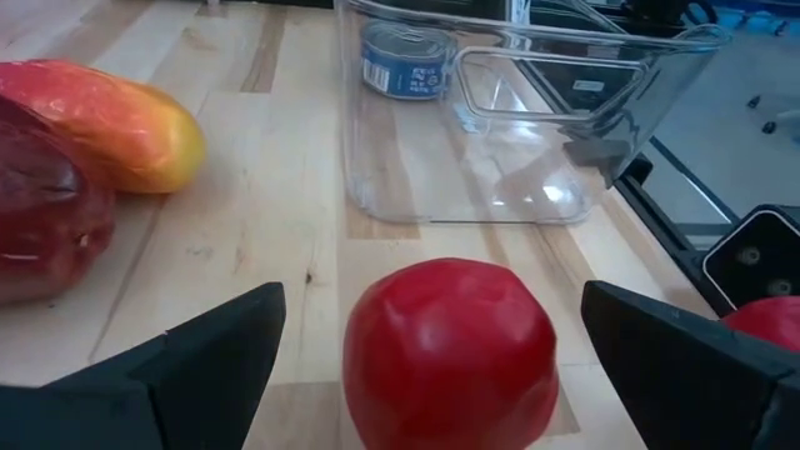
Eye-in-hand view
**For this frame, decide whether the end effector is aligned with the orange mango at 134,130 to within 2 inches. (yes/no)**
no

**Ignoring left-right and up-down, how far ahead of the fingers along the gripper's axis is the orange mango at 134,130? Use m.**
0.085 meters

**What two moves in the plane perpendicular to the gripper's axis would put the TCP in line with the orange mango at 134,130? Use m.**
0.129 meters left and 0.036 meters up

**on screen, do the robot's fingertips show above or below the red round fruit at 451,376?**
above

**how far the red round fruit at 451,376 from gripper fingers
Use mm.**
20 millimeters

